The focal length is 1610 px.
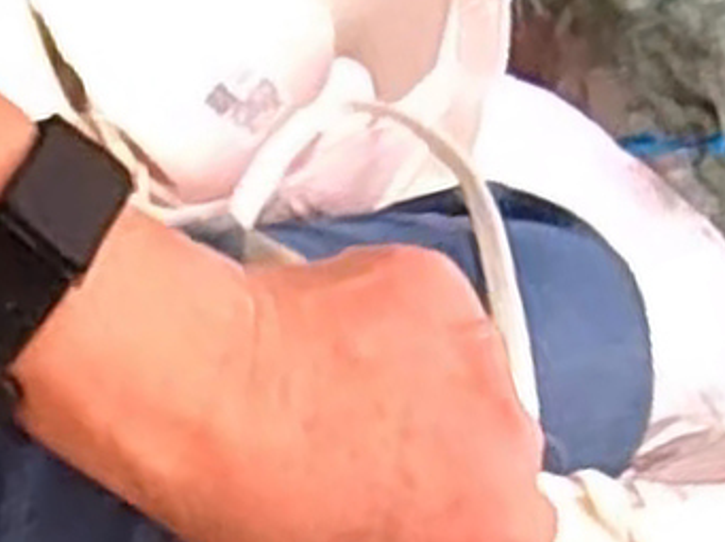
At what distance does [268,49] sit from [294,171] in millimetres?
81

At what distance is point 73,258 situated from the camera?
0.304 metres

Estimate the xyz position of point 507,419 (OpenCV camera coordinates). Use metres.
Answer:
(0.032, 0.032, 0.350)

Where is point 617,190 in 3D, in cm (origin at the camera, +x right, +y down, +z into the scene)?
(12.6, -4.0, 79.2)

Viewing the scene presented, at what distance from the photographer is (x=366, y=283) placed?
0.356 meters

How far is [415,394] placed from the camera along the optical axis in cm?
34.6

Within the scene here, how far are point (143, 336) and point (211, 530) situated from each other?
0.045 m

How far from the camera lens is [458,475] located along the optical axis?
0.340m

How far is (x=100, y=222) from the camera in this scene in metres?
0.317

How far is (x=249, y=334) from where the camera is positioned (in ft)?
1.103

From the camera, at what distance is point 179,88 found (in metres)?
0.560

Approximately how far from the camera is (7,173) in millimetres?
310

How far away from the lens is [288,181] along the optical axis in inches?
19.67

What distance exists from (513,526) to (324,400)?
49 mm

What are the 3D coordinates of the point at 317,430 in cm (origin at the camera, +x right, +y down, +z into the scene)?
(-0.9, 3.3, 33.6)
